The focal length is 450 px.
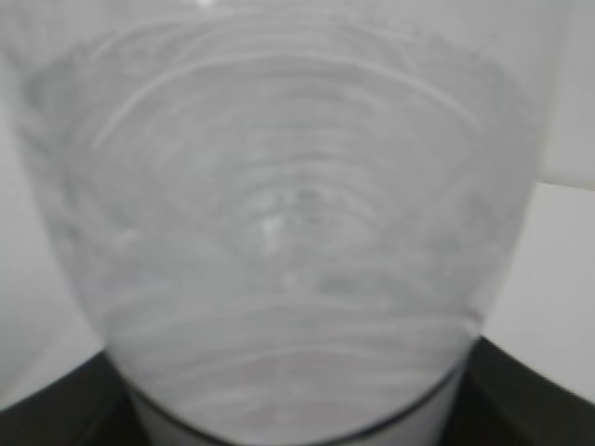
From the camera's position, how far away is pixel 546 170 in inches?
17.15

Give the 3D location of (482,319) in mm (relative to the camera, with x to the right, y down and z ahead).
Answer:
(117, 72, 294)

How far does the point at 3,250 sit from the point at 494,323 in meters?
0.34

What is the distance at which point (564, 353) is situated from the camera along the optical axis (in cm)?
27.7

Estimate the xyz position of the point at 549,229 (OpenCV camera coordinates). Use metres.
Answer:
(0.206, 0.019, 0.378)

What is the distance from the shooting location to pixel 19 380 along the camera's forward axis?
246mm

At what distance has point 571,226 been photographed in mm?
383

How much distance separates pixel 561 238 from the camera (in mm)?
369

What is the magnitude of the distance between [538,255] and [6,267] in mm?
384

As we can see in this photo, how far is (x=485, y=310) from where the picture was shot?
300mm

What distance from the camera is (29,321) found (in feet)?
0.91

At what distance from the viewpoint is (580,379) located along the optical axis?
26.2 centimetres

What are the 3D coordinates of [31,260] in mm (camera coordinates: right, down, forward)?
(-187, 38, 321)

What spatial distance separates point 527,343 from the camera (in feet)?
0.92

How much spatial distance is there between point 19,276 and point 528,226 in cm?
38.4
